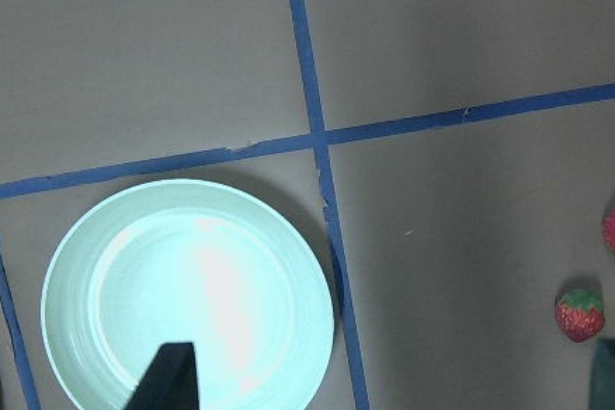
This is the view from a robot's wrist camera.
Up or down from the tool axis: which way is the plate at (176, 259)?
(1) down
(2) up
(1)

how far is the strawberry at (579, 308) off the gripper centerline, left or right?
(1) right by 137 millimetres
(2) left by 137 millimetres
(1)

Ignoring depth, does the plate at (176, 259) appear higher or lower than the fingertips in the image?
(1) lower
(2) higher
(2)

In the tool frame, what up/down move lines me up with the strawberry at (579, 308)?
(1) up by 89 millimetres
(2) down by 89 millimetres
(2)

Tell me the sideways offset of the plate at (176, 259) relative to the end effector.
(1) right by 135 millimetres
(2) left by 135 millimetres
(2)

